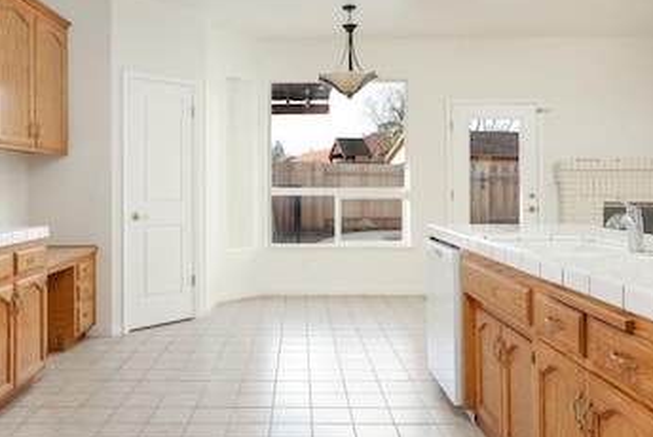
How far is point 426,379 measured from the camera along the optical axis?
3.57 metres

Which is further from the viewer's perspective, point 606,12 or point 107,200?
point 606,12

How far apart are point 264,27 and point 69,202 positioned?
240cm

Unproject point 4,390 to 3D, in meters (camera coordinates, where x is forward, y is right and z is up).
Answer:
(2.97, -1.60, -0.85)

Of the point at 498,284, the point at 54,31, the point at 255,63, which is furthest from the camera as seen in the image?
the point at 255,63

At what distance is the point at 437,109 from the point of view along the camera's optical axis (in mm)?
6159

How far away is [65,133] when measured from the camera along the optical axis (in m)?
4.35

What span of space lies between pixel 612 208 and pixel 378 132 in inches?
99.2

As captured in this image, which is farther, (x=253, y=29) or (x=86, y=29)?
(x=253, y=29)

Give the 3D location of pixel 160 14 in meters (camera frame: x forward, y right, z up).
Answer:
(4.68, -1.34, 1.65)

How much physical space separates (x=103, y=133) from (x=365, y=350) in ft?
8.13

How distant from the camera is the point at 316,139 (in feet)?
20.2

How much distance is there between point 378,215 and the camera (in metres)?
6.29

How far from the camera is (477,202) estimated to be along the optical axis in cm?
628

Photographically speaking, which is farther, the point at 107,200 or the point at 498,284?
the point at 107,200

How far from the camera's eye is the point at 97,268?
14.6 feet

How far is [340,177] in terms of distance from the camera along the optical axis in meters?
6.20

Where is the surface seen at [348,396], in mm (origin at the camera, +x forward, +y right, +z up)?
(3279, 109, -938)

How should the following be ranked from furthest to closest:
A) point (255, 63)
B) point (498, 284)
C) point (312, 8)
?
point (255, 63)
point (312, 8)
point (498, 284)

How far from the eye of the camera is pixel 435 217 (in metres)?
6.23

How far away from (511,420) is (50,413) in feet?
7.15

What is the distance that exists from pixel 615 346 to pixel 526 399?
740 mm

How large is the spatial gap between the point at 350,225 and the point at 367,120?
3.61ft
